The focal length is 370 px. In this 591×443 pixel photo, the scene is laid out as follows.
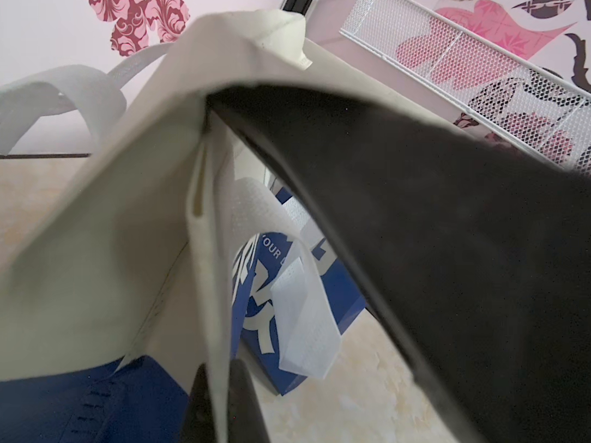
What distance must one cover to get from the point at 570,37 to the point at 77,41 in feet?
1.93

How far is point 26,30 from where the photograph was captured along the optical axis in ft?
1.09

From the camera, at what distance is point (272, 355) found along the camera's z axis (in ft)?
1.14

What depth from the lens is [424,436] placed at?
453mm

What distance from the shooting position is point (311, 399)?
1.276 feet

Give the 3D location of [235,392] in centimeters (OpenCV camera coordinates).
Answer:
(-1.3, 3.3, 7.9)

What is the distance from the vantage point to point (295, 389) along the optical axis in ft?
1.26

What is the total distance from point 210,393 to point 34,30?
0.44 m

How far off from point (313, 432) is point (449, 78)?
17.93 inches

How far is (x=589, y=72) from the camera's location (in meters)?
0.49

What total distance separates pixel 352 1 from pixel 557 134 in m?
0.33

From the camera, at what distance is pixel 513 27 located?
1.678 ft

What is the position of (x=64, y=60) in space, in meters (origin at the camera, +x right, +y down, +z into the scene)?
(-0.281, -0.184, 0.385)

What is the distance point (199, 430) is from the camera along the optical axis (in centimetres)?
7.2

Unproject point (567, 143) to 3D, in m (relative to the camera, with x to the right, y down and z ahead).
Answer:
(0.314, -0.092, 0.510)

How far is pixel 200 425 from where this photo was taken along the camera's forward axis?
7.3 centimetres
